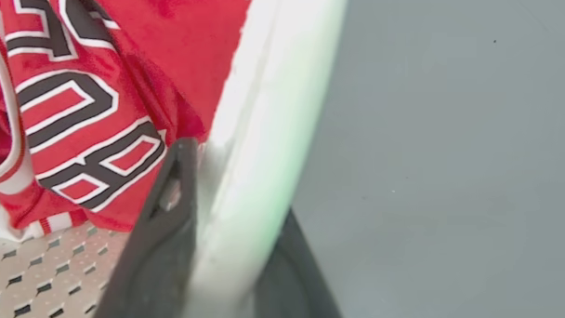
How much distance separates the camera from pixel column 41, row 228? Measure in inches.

7.7 inches

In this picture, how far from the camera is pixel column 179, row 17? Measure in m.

0.178 meters

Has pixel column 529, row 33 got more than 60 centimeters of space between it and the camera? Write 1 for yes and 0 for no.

0

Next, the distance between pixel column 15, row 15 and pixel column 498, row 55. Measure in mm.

371 millimeters

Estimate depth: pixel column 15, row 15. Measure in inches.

6.4 inches

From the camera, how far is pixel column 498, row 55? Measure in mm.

404 millimeters

